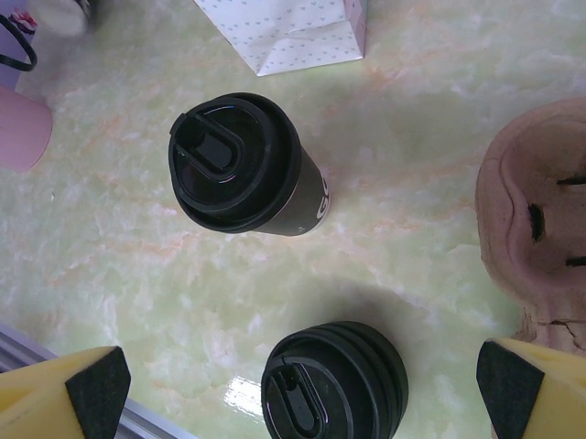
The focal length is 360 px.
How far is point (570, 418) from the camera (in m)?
0.063
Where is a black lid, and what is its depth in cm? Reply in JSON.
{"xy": [330, 386], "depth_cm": 20.3}
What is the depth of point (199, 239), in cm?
35.8
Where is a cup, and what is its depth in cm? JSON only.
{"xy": [244, 176], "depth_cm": 20.1}
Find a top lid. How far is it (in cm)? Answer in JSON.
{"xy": [229, 157], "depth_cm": 20.5}
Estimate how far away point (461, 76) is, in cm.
28.5
